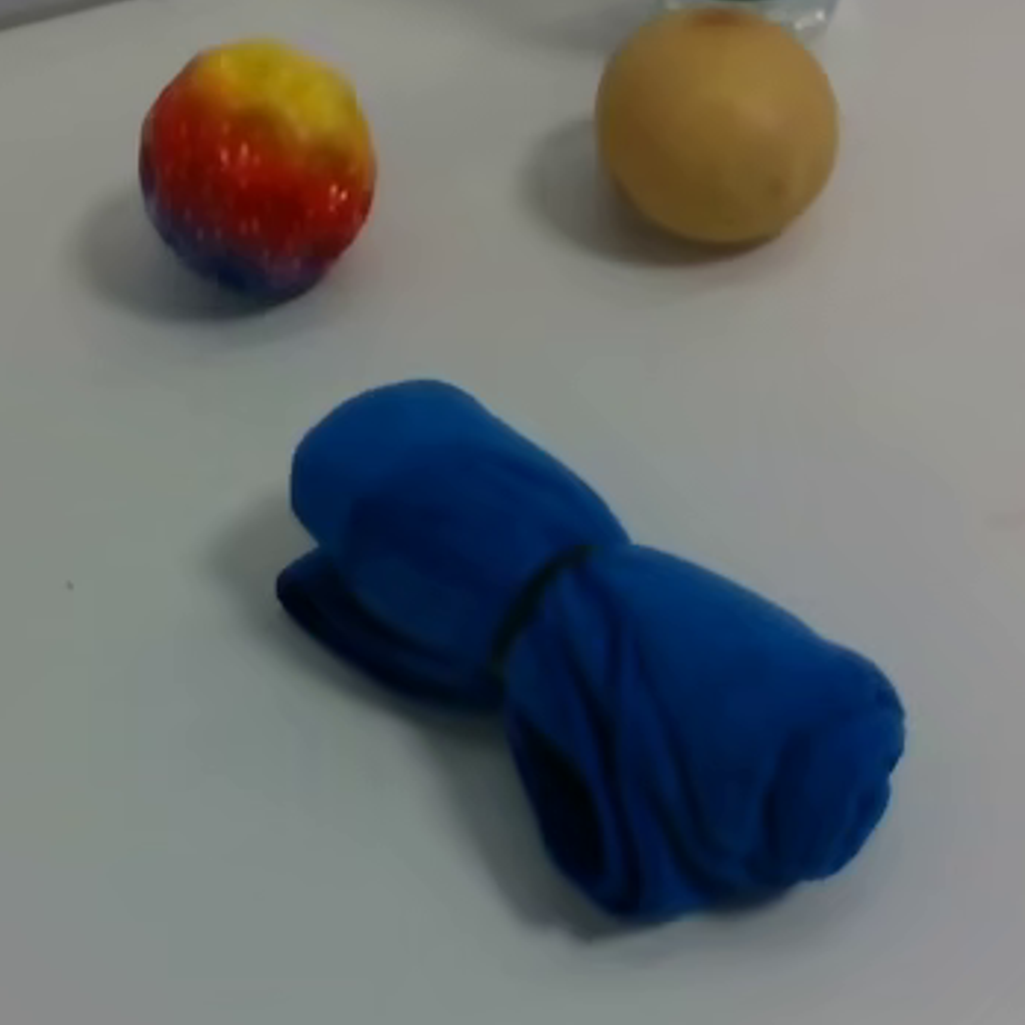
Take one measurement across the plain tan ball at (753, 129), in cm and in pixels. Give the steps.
Actual size ≈ 7.0 cm
Edges: (599, 129), (837, 129)
Size in pixels = 837 - 599 = 238 px
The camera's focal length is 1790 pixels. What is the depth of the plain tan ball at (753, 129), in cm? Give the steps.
Depth = focal length * actual size / size in pixels = 1790 * 7.0 / 238 = 52.6 cm
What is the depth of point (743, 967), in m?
0.410
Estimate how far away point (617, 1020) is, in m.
0.405
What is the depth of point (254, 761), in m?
0.460
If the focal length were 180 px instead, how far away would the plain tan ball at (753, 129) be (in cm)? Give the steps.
Depth = focal length * actual size / size in pixels = 180 * 7.0 / 238 = 5.3 cm
